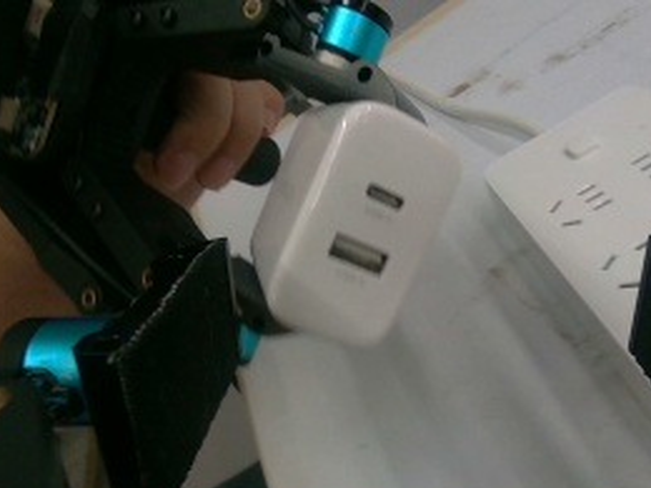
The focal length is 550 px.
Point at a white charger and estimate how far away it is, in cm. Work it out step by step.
Position in the image: (364, 181)
Endpoints: (303, 329), (396, 110)
Apparent span = √((396 − 303)² + (329 − 110)²) = 238 px
Actual span ≈ 5.4 cm
Distance from the camera = focal length × actual span / apparent span = 550 × 5.4 / 238 = 12.5 cm
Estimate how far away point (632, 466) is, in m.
0.179
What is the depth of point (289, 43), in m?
0.135
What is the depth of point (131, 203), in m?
0.151
